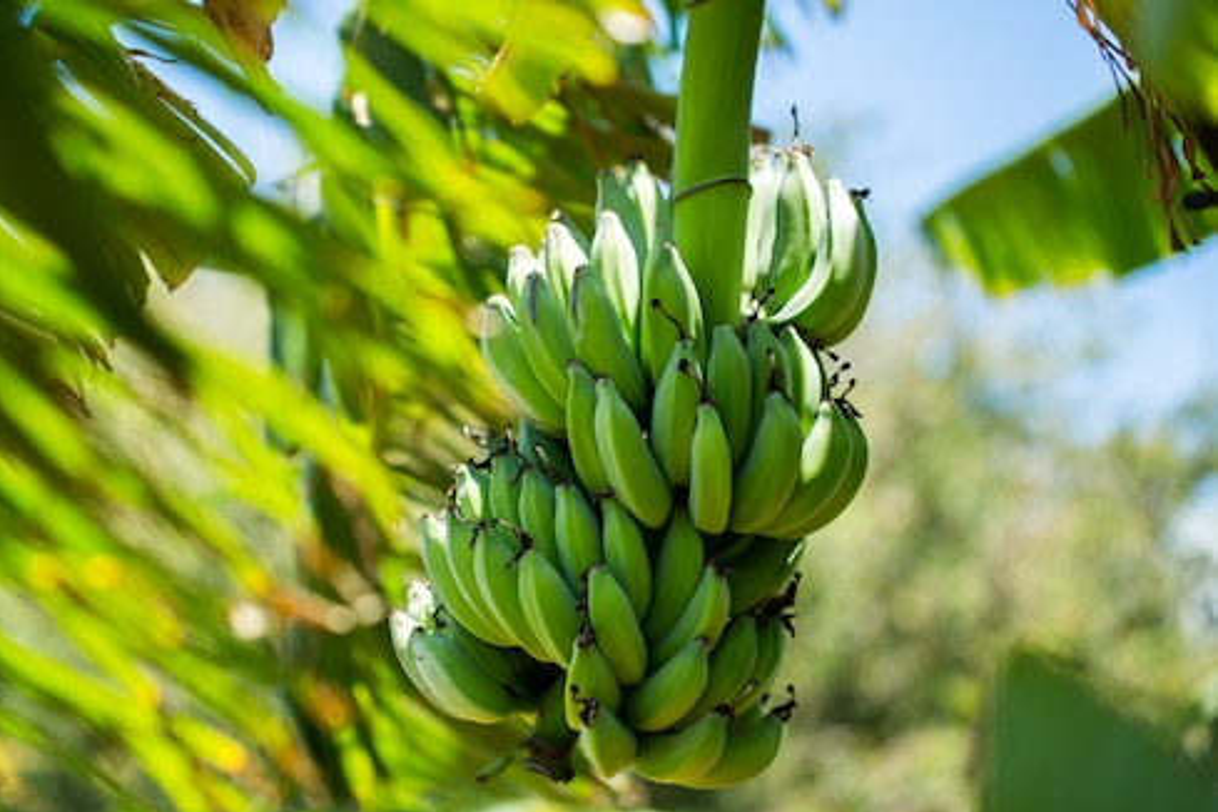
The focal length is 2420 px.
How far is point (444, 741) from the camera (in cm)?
218.1
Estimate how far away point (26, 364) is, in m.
1.27
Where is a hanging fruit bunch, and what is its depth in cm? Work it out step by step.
Pixel: (646, 484)
Edges: (546, 773), (765, 150)
Size in pixels = sqrt((765 - 546)^2 + (773 - 150)^2) = 660 px
Actual size: about 47.6 cm
Distance from the camera = focal length * actual size / size in pixels = 2420 * 47.6 / 660 = 174.5 cm
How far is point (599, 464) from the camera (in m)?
1.74
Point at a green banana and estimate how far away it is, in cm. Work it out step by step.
Pixel: (795, 227)
Edges: (778, 312), (805, 145)
Size in pixels = sqrt((805 - 778)^2 + (312 - 145)^2) = 169 px
Actual size: about 12.8 cm
Distance from the camera = focal length * actual size / size in pixels = 2420 * 12.8 / 169 = 183.3 cm
